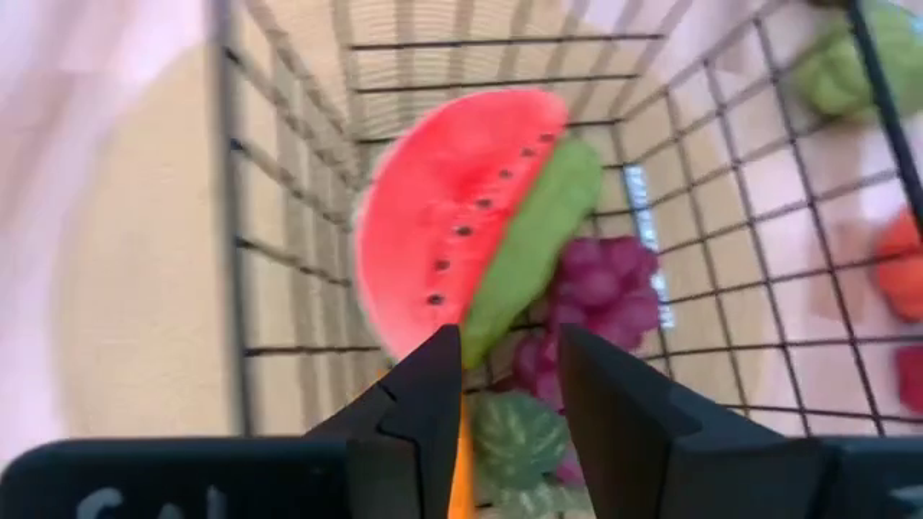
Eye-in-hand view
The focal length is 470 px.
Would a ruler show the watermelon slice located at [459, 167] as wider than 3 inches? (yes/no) No.
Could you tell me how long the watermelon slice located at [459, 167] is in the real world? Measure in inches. Approximately 5 inches.
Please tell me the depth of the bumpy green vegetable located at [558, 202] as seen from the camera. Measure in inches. Approximately 9 inches.
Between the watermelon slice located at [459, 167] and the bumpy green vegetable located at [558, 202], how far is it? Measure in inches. Approximately 2 inches.
